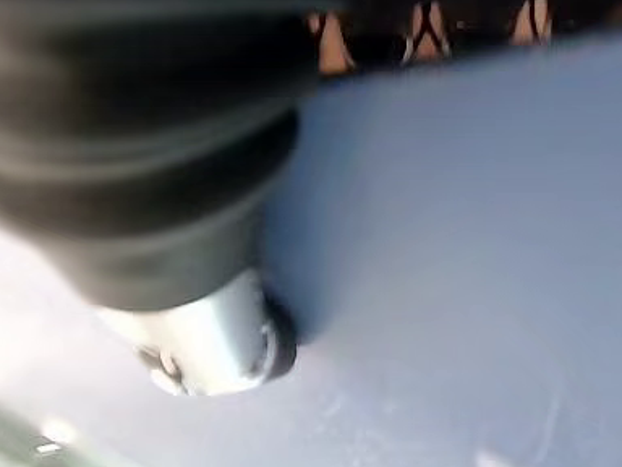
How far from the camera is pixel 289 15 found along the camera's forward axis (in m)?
0.13

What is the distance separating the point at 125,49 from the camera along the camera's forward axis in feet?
0.39

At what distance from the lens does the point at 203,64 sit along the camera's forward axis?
0.12 m

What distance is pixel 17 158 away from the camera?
13.7cm

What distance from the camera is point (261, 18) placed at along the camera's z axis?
0.13 meters

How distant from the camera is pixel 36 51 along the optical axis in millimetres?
117

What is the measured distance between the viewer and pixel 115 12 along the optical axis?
0.11 metres

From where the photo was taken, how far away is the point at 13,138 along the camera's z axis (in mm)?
133

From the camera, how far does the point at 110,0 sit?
105mm
